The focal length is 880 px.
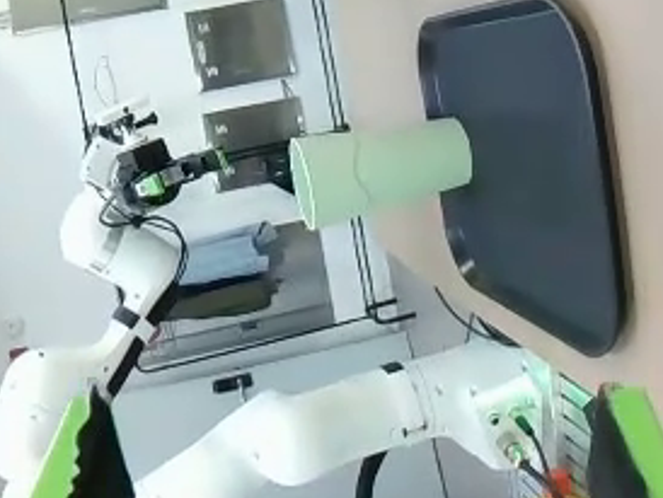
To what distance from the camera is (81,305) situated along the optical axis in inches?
174.91

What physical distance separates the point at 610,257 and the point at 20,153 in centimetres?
412.8

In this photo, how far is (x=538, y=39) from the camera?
1.975 feet

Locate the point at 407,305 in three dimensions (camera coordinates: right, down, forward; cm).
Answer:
(40.0, 30.3, 461.9)

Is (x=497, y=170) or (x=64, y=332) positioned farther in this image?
(x=64, y=332)

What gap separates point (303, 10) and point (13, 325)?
2230mm

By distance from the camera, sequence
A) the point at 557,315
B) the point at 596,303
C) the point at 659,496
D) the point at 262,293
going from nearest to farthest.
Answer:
the point at 659,496 → the point at 596,303 → the point at 557,315 → the point at 262,293

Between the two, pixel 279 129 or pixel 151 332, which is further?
pixel 279 129

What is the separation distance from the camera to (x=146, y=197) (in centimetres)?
113.3

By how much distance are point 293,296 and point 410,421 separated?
137.69 inches

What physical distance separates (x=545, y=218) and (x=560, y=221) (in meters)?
0.03

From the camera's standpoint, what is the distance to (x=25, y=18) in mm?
4147

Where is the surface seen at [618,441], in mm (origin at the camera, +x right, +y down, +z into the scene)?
(41, 28, 121)

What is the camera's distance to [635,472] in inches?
4.47

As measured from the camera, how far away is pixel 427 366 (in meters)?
1.16

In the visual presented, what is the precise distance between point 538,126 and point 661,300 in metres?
0.17

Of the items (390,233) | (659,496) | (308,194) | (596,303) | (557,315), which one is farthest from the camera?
(390,233)

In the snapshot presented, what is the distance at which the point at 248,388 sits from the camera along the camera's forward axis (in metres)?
4.60

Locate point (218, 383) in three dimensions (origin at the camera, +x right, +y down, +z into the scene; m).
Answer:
(-0.589, 0.709, 4.558)

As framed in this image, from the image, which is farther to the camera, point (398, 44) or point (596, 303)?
point (398, 44)

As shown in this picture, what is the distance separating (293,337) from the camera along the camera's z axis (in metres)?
4.62

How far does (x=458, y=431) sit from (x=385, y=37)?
1.705ft

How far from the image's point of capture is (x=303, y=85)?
443.0 centimetres
